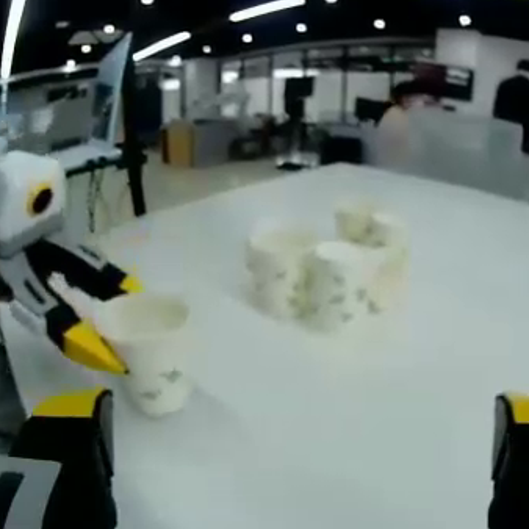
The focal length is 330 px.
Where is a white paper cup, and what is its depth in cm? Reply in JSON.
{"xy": [340, 269], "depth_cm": 30.9}
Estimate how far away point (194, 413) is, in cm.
23.6
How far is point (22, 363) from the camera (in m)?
0.250
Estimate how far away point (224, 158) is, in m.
5.316
